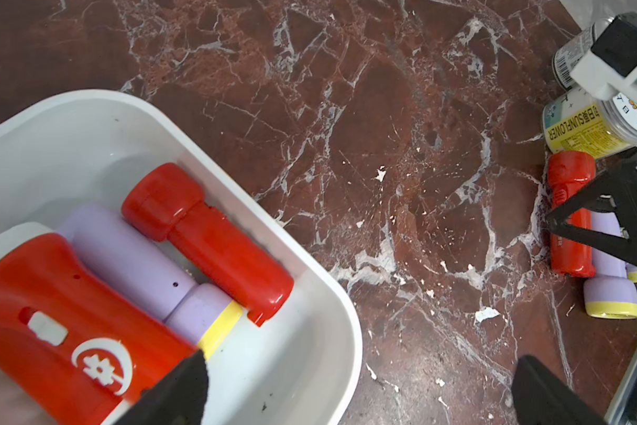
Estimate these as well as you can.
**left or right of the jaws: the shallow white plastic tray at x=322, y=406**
left

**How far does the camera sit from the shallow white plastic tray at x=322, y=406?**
approximately 22.1 centimetres

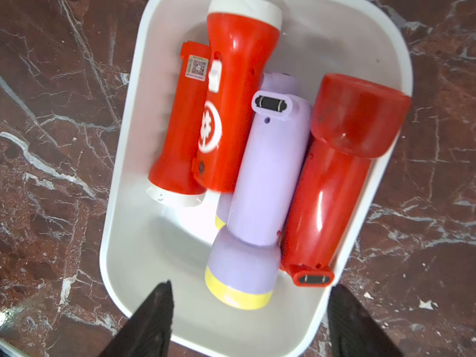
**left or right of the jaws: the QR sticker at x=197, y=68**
left

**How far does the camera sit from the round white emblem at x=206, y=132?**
approximately 17.7 centimetres

